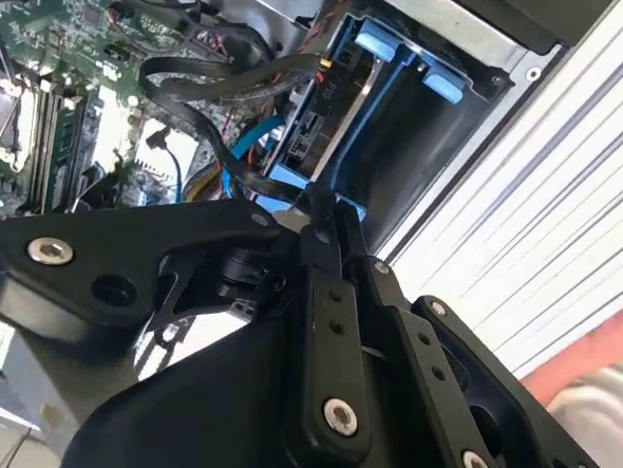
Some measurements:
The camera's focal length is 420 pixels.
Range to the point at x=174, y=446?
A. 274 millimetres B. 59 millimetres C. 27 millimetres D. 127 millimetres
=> B. 59 millimetres
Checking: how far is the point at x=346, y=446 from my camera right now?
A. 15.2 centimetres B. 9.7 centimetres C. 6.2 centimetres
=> C. 6.2 centimetres
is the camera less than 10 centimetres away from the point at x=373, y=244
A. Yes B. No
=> B. No
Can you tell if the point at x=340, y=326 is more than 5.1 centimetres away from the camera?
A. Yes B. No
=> A. Yes
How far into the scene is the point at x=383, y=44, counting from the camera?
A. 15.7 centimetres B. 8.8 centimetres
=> A. 15.7 centimetres
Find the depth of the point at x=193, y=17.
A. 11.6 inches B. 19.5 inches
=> A. 11.6 inches
